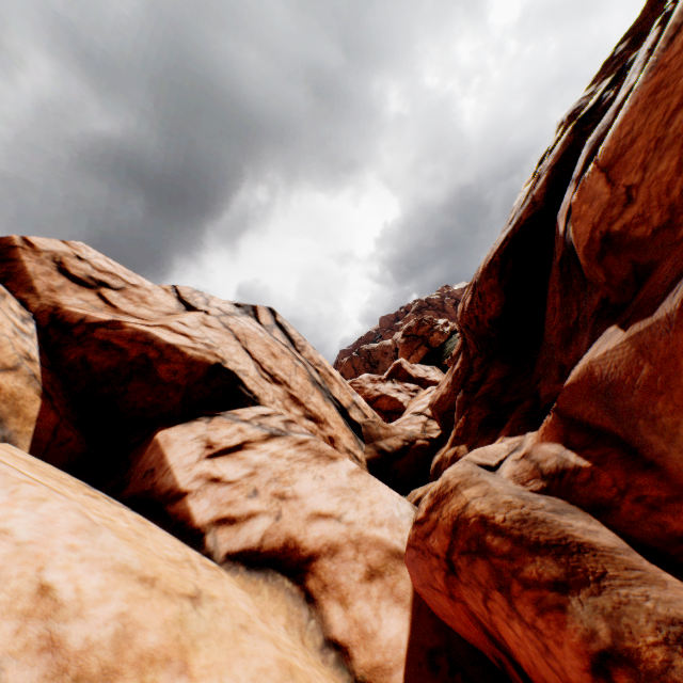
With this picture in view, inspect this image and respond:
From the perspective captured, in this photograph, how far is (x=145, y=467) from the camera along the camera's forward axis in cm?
842

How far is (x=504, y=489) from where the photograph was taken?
4191 mm

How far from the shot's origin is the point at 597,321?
5.79m

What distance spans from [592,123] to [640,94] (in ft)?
14.8

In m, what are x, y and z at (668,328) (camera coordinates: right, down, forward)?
(3.04, -0.12, 3.18)

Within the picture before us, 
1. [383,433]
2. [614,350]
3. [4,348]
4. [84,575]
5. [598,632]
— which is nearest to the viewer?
[598,632]

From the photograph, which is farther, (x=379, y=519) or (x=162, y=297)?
(x=162, y=297)

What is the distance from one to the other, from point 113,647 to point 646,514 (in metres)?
4.78

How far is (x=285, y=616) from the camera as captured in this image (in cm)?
501

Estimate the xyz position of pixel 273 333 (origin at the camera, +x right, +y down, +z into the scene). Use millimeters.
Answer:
(-3730, -441, 18797)

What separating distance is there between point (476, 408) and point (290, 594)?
815cm

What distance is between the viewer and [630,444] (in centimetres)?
379

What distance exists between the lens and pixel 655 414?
3.35 metres

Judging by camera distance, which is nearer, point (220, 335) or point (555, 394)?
point (555, 394)

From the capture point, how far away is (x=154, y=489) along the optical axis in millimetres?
7781

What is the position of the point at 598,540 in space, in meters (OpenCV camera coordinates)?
(2.48, 1.92, 3.30)

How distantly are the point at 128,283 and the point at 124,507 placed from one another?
34.9ft

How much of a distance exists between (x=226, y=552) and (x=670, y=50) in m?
9.37

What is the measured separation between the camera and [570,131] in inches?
322

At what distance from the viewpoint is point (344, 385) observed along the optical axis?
69.7 ft

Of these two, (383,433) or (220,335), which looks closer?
(220,335)

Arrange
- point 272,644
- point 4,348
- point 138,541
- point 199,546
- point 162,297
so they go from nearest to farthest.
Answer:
1. point 272,644
2. point 138,541
3. point 199,546
4. point 4,348
5. point 162,297

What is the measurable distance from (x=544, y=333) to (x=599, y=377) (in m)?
4.55
